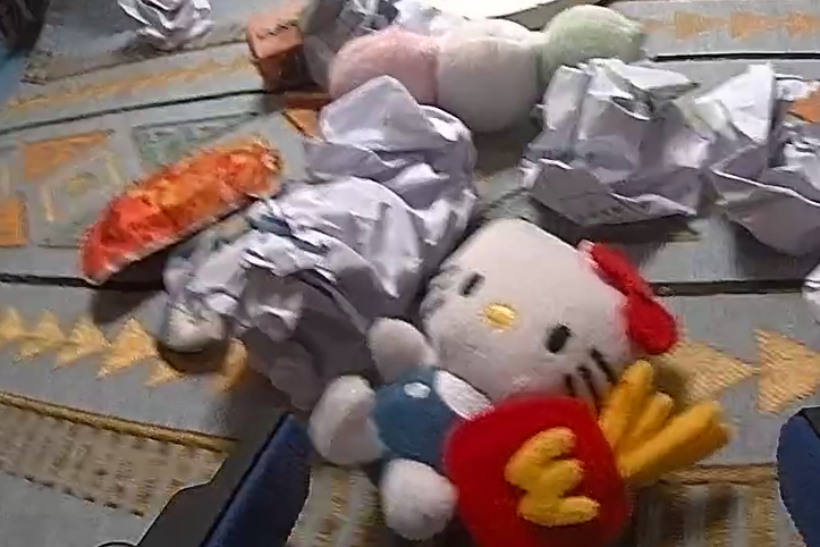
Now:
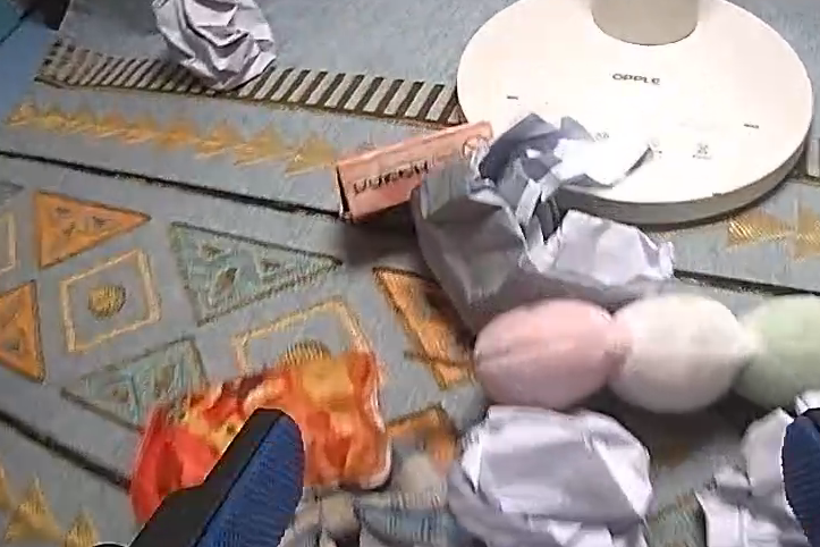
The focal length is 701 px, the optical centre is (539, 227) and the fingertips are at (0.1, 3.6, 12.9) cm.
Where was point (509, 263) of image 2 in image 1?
[357, 33]
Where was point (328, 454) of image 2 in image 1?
[227, 180]
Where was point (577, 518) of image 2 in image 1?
[399, 151]
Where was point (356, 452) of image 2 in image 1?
[248, 173]
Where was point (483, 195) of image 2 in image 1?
out of view
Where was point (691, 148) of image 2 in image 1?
out of view
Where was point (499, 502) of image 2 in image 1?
[336, 144]
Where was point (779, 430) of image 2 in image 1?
[566, 79]
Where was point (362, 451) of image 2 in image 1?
[253, 173]
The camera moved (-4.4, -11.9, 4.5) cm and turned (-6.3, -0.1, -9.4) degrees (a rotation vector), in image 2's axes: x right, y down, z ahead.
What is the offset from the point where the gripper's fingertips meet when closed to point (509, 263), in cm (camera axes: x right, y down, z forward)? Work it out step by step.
Same point in image 1: (357, 33)
Lens distortion: small
Without the rotation = (357, 33) rotated by (6.3, 0.1, 9.4) degrees = (393, -81)
Parallax in y = -81 - 263 = -344 px
Pixels from centre = -81 - 227 = -308 px
Depth = (focal length * move down - pixels from centre * move ahead) / parallax = (701 * (-11.9) - (-308) * 4.5) / (-344) = (-8341.9 - (-1386)) / (-344) = -6955.9 / (-344) = 20.2 cm
Right of the camera = (x - centre x) * depth / focal length = (509 - 539) * 20.2 / 701 = -0.9 cm
Down from the camera = (y - centre y) * depth / focal length = (263 - 227) * 20.2 / 701 = 1.0 cm
From the fingertips = (right, down, depth) - fingertips = (-0.9, 1.0, 20.2) - (0.1, 3.6, 12.9) = (-1.0, -2.6, 7.3) cm
Between the fingers? no
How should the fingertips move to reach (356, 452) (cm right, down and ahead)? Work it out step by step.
Same point in image 1: (248, 173)
Lens distortion: noticeable, but triangulation still works here
Without the rotation = (248, 173) rotated by (6.3, 0.1, 9.4) degrees = (263, 47)
Parallax in y = 47 - 452 = -405 px
Pixels from centre = 47 - 227 = -180 px
Depth = (focal length * move down - pixels from centre * move ahead) / parallax = (701 * (-11.9) - (-180) * 4.5) / (-405) = (-8341.9 - (-810)) / (-405) = -7531.9 / (-405) = 18.6 cm
Right of the camera ≈ -5.2 cm
Down from the camera ≈ 6.3 cm
From the fingertips = (right, down, depth) - fingertips = (-5.2, 6.3, 18.6) - (0.1, 3.6, 12.9) = (-5.3, 2.7, 5.7) cm
Between the fingers? no
